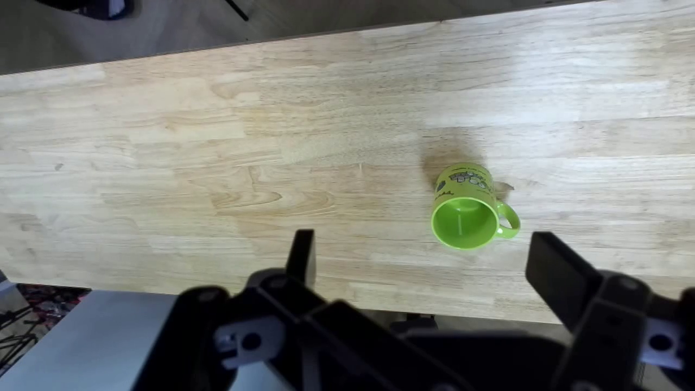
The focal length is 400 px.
### What's the z-distance of the spot at pixel (x=249, y=355) from the camera (centimeters)? Answer in JSON.
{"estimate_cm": 11.3}

### What is the true 3D distance from the spot at pixel (x=658, y=23) to the spot at pixel (x=615, y=123) (centimeters)? Answer in JSON.
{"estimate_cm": 11.7}

### Determine the distance from the spot at pixel (x=35, y=176) to the spot at pixel (x=586, y=266). In centimeters, please. Answer in JSON.
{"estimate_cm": 99.1}

### What's nearer the camera in this picture, the spot at pixel (x=297, y=179) or the spot at pixel (x=615, y=123)? Answer in JSON.
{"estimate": "spot at pixel (x=615, y=123)"}

### Check whether the distance from the camera to the spot at pixel (x=658, y=23) exceeds 80 cm. Answer in JSON.
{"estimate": false}

### Which sits closer to the camera, the spot at pixel (x=586, y=266) or the spot at pixel (x=35, y=176), in this frame? Answer in JSON.
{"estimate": "spot at pixel (x=586, y=266)"}

### Can you tell how far the spot at pixel (x=478, y=242) is from the camera (centimeters)? Answer in JSON.
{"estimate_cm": 53.4}

